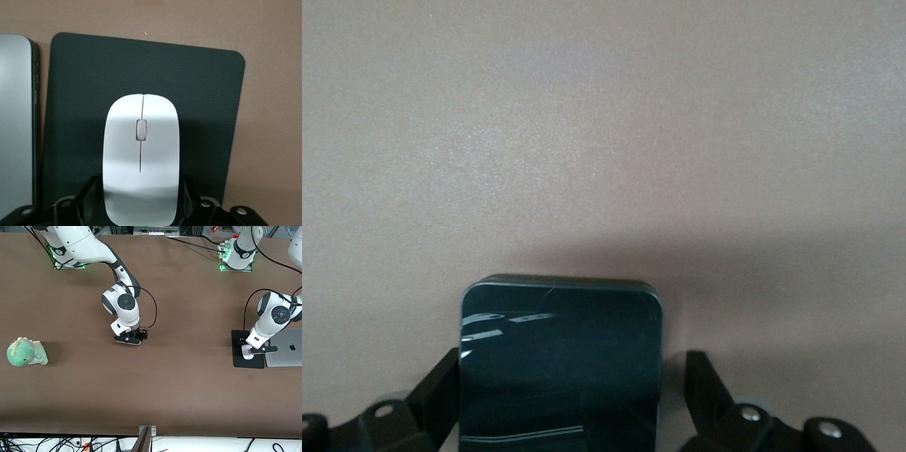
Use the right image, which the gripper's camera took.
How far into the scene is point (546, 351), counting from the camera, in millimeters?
131 millimeters
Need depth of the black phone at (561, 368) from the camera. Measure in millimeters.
131 millimeters
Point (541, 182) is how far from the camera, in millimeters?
144 millimeters
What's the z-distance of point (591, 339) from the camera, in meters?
0.131 meters
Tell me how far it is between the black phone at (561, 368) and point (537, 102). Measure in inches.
4.0 inches
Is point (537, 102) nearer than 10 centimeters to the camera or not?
no
